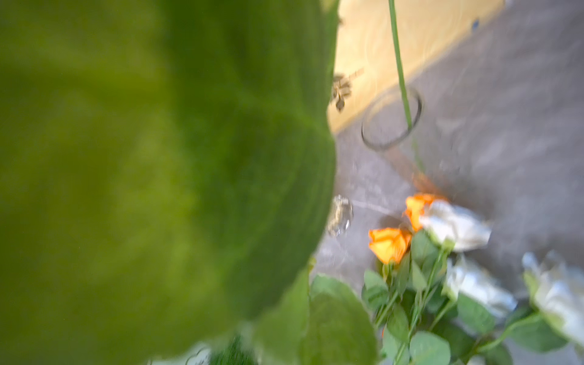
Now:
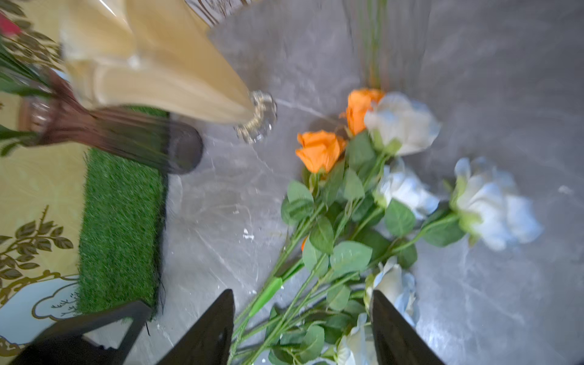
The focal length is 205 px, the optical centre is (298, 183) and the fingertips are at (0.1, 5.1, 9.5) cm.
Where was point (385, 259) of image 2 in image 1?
[468, 357]
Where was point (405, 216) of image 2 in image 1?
[479, 311]
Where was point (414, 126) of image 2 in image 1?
[460, 228]
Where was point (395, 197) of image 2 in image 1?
[463, 291]
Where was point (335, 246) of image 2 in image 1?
[412, 336]
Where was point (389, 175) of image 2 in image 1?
[452, 269]
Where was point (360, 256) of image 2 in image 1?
[439, 350]
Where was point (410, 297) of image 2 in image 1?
out of view
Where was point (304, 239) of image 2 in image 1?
[383, 326]
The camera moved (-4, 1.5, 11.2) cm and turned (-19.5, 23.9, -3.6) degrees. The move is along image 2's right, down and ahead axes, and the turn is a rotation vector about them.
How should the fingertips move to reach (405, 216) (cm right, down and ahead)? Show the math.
Same point in image 1: (479, 311)
Lens distortion: small
With the camera's turn undone = (479, 311) rotated by (19.5, -23.9, 3.6) degrees = (347, 218)
Shift in x = 347 − 405 = -58 px
Pixels from centre = 347 − 298 = 49 px
Depth = (focal length × move right − pixels from centre × move ahead) / shift = (205 × (-4) − 49 × 11.2) / (-58) = (-820 − 548.8) / (-58) = -1368.8 / (-58) = 23.6 cm
Right of the camera ≈ 12.3 cm
Down from the camera ≈ 3.5 cm
From the fingertips = (right, down, depth) − fingertips = (12.3, 3.5, 23.6) − (0.1, 5.1, 9.5) = (12.2, -1.6, 14.1) cm
Is that point where the fingertips would close? no
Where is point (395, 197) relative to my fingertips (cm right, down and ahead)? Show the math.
Same point in image 1: (463, 291)
Lens distortion: small
With the camera's turn undone = (463, 291) rotated by (19.5, -23.9, 3.6) degrees = (341, 206)
Shift in x = 341 − 395 = -54 px
Pixels from centre = 341 − 298 = 43 px
Depth = (focal length × move right − pixels from centre × move ahead) / shift = (205 × (-4) − 43 × 11.2) / (-54) = (-820 − 481.6) / (-54) = -1301.6 / (-54) = 24.1 cm
Right of the camera = (x − centre x) × depth / focal length = (395 − 298) × 24.1 / 205 = 11.4 cm
Down from the camera = (y − centre y) × depth / focal length = (197 − 183) × 24.1 / 205 = 1.6 cm
From the fingertips = (right, down, depth) − fingertips = (11.4, 1.6, 24.1) − (0.1, 5.1, 9.5) = (11.3, -3.5, 14.6) cm
Is that point where the fingertips would close? no
